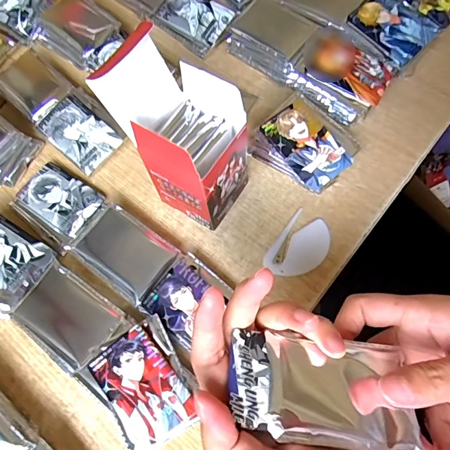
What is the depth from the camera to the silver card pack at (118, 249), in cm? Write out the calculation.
Opposite edges: (93, 225), (158, 279)
True size parallel to the image plane ≈ 8.0 cm
Size in pixels = √((158 - 93)² + (279 - 225)²) = 85 px
Focal length ≈ 390 px
Depth = focal length × true size / size in pixels = 390 × 8.0 / 85 = 36.7 cm
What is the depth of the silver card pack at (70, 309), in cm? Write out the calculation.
Opposite edges: (48, 271), (122, 332)
True size parallel to the image plane ≈ 8.6 cm
Size in pixels = √((122 - 48)² + (332 - 271)²) = 96 px
Depth = focal length × true size / size in pixels = 390 × 8.6 / 96 = 34.9 cm
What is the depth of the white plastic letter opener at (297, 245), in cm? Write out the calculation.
Opposite edges: (321, 218), (279, 275)
True size parallel to the image plane ≈ 6.7 cm
Size in pixels = √((321 - 279)² + (275 - 218)²) = 71 px
Depth = focal length × true size / size in pixels = 390 × 6.7 / 71 = 36.8 cm
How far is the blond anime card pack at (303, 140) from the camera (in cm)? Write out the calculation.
Opposite edges: (266, 120), (339, 175)
True size parallel to the image plane ≈ 9.2 cm
Size in pixels = √((339 - 266)² + (175 - 120)²) = 91 px
Depth = focal length × true size / size in pixels = 390 × 9.2 / 91 = 39.4 cm
